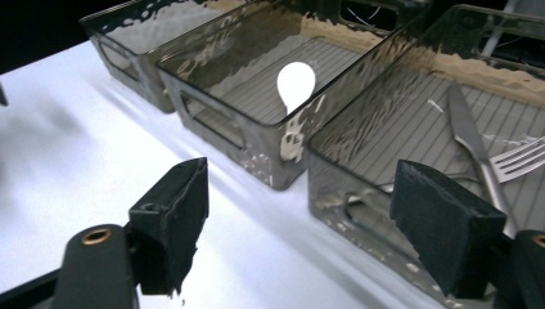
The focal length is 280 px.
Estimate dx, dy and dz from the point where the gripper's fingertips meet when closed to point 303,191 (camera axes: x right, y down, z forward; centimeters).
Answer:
(1.8, 2.2, 12.5)

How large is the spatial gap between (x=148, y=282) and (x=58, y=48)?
606 millimetres

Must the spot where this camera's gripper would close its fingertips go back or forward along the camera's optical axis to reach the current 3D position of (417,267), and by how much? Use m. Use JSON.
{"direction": "forward", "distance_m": 0.053}

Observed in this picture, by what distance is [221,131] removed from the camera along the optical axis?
298 mm

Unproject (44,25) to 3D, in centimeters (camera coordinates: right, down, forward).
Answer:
(-40.7, -23.3, 49.6)

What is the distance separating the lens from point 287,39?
1.243 feet

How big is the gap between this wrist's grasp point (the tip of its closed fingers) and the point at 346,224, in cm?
9.8

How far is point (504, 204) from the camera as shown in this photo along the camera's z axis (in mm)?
203

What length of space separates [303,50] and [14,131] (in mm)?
380

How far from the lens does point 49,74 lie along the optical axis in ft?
1.384

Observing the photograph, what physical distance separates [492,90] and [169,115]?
14.26 inches

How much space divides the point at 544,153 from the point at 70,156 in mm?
454

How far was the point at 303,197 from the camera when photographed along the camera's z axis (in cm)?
23.3

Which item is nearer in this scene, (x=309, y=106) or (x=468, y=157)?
(x=309, y=106)

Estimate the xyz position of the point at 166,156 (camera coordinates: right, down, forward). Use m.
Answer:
(-0.106, 0.001, 0.282)

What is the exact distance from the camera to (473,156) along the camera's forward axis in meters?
0.236

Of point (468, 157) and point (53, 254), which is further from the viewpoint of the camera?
point (468, 157)

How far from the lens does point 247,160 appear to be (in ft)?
0.786

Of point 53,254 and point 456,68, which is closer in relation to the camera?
point 53,254

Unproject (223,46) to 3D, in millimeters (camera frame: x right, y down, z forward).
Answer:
(-55, -123, 316)

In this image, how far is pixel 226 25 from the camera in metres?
0.324

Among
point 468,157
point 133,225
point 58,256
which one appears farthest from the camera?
point 468,157

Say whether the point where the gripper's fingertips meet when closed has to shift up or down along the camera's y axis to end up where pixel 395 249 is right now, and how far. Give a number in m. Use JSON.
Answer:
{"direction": "down", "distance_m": 0.049}

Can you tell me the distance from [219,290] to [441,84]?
0.314 meters

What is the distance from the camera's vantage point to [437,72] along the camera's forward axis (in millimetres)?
328

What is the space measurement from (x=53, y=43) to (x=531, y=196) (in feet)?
2.296

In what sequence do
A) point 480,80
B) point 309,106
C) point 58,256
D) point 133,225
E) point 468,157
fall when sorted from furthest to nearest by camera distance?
point 480,80
point 468,157
point 58,256
point 309,106
point 133,225
